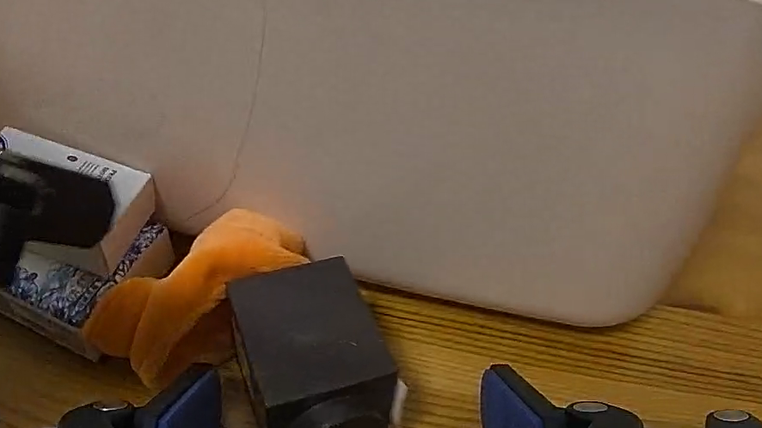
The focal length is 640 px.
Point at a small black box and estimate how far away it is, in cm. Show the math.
Position in the image: (318, 368)
Endpoints: (247, 386), (384, 342)
Size in pixels = √((384 − 247)² + (386 − 342)²) = 144 px
True size ≈ 3.4 cm
Depth = focal length × true size ÷ size in pixels = 640 × 3.4 ÷ 144 = 15.1 cm
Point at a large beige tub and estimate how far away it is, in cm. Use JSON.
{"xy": [494, 69], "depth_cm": 13.3}
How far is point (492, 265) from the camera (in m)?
0.176
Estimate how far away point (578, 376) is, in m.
0.186
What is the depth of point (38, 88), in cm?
17.8
